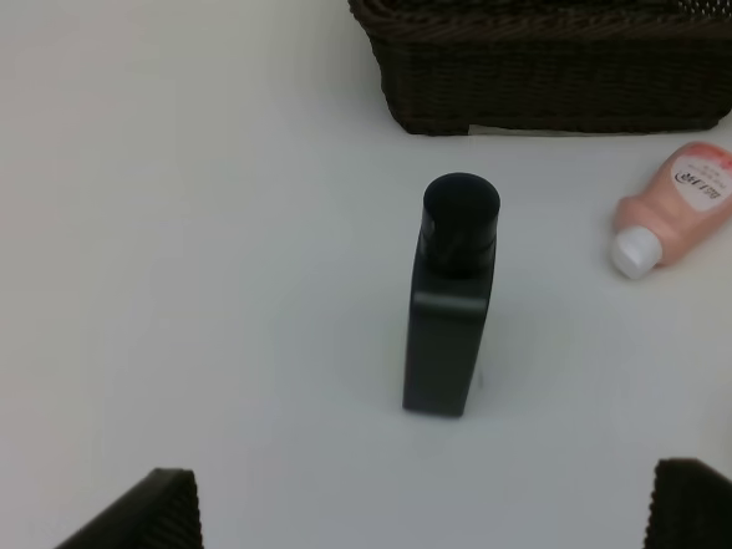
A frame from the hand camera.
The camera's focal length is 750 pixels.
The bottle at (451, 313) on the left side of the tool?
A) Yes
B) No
B) No
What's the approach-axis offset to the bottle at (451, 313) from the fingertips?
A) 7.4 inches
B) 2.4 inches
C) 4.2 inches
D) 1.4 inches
A) 7.4 inches
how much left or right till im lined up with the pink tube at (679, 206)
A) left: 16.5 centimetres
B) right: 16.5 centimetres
B) right: 16.5 centimetres
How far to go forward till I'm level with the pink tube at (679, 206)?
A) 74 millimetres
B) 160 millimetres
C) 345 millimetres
C) 345 millimetres
